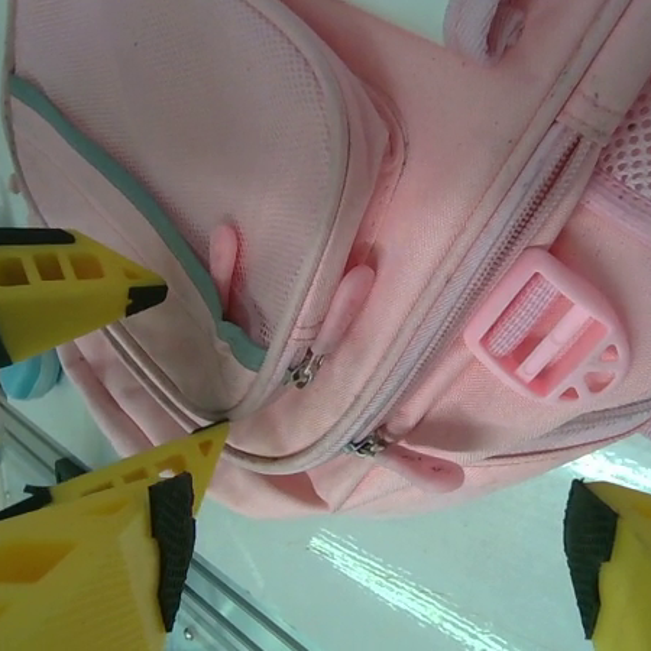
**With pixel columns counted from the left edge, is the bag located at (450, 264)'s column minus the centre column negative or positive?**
Positive

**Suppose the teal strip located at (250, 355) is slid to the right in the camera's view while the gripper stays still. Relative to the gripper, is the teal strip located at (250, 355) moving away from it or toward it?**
Toward it

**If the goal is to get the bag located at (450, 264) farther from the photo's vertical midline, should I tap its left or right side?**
Left

